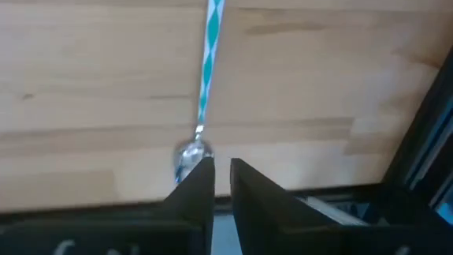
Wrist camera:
Q1. Along the approach direction, how far must the gripper still advance to reach the teal-and-white patterned handle at [210, 32]? I need it in metres. Leave out the unit.
A1. 0.106

Q2. Right or left: which way to slide the gripper toward the silver spoon at [194, 150]?
A2. left

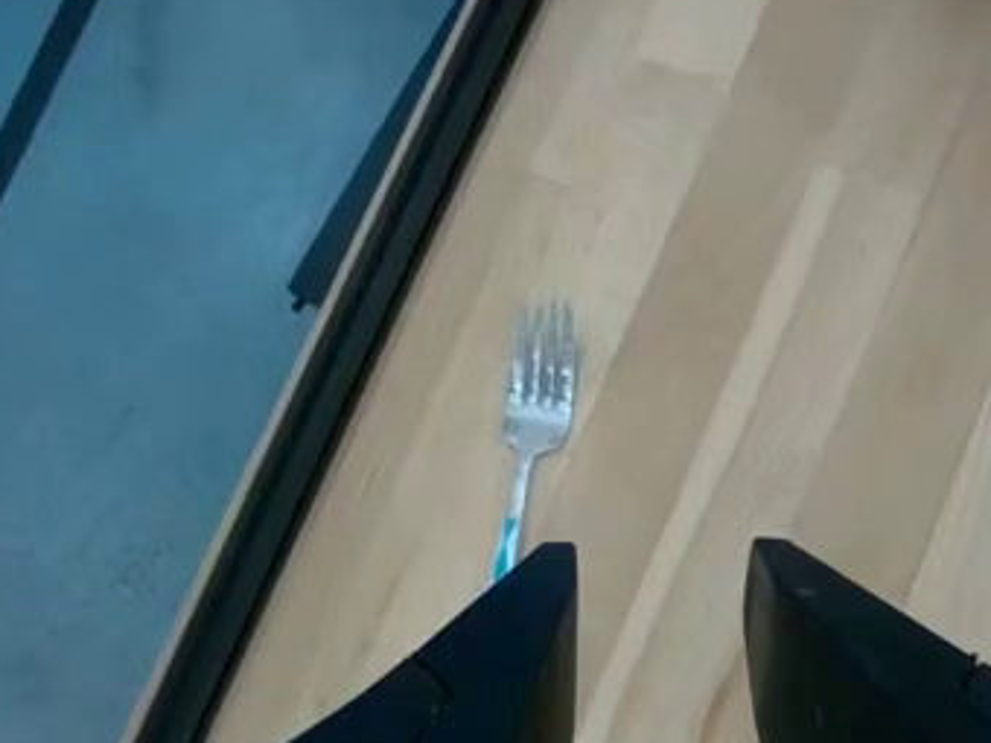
Q3. Along the approach direction, how far must the gripper still advance to reach the fork at [543, 374]? I need it in metres. Leave out the unit.
A3. 0.281

Q4. Right or left: which way to slide the gripper toward the fork at [543, 374]?
A4. left

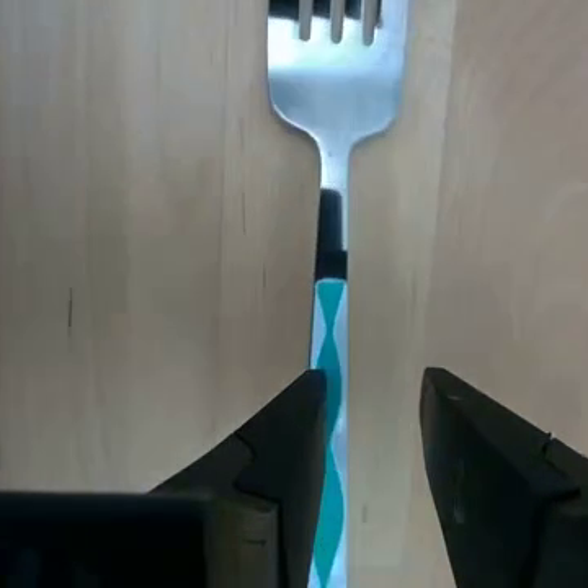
Q5. Along the approach direction, how far must the gripper still advance to reach the fork at [337, 56]? I need it in metres. Leave out the unit.
A5. 0.017

